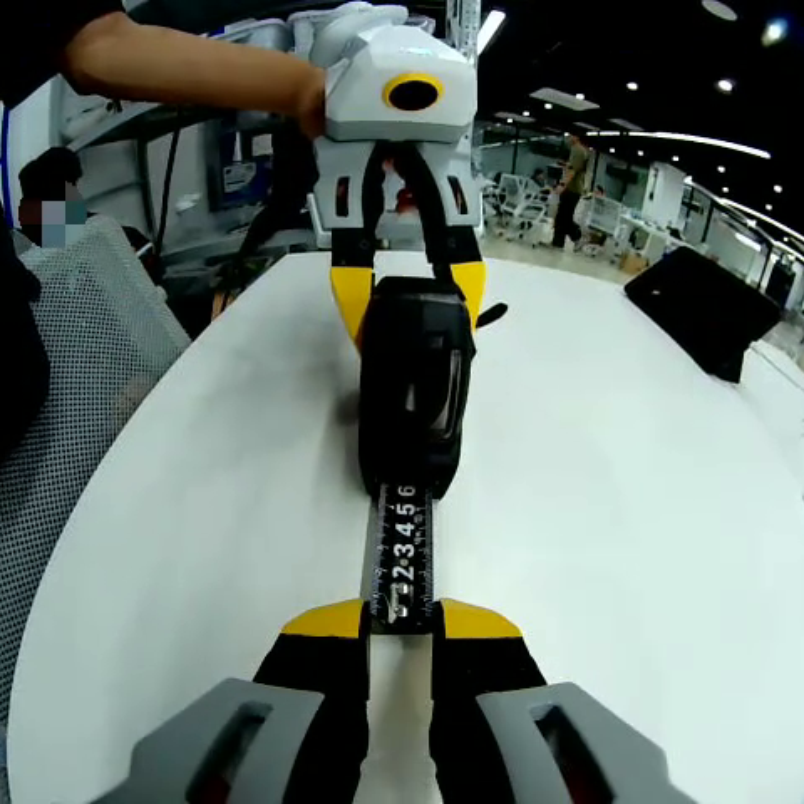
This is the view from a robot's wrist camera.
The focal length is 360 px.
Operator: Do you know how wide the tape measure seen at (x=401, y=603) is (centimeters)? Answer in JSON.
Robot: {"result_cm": 2.1}
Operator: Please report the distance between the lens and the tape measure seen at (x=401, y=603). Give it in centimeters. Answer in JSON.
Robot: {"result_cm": 11.7}
